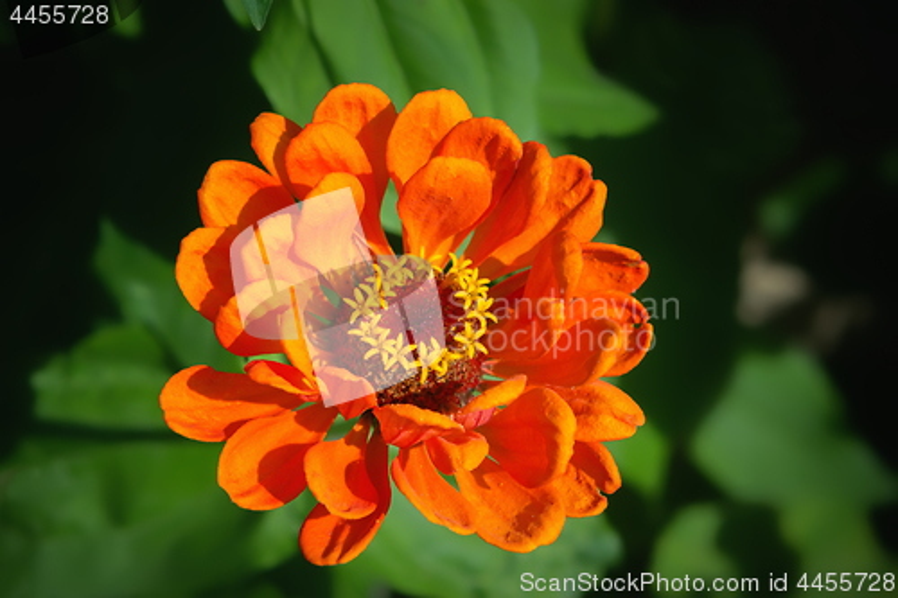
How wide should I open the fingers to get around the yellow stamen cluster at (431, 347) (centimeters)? 2.0 centimeters
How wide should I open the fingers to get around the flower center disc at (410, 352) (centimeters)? 2.1 centimeters
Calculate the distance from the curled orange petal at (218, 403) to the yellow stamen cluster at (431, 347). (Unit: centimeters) 3.0 centimeters
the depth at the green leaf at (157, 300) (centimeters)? 12.3 centimeters
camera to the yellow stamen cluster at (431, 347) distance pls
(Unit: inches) 4.4 inches
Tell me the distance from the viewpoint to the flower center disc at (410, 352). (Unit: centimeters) 11.0 centimeters
